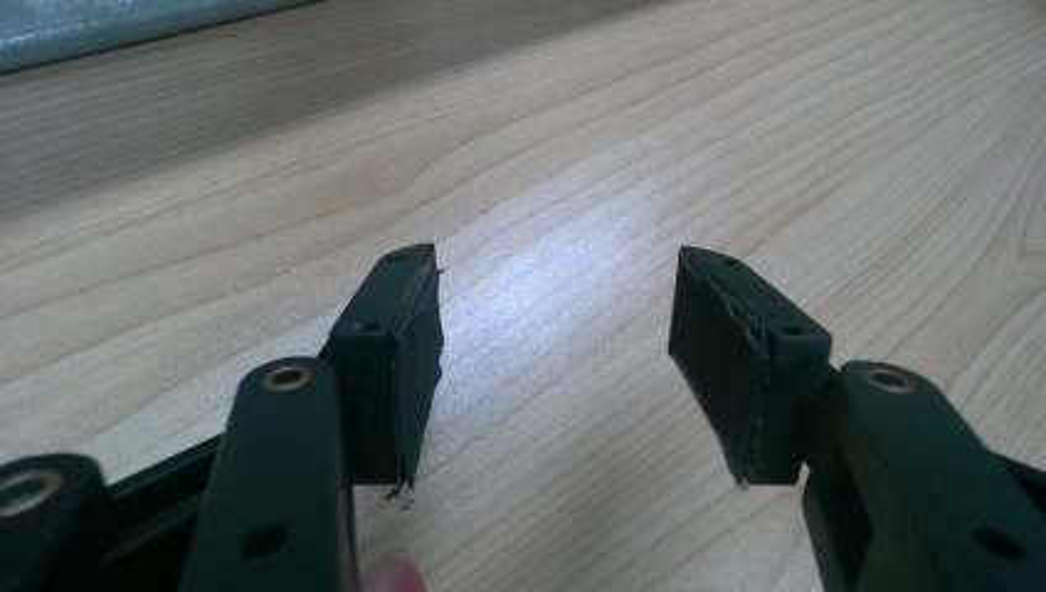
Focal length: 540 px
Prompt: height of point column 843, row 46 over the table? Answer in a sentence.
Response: Its height is 0 millimetres.

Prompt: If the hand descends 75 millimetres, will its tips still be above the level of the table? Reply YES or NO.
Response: NO

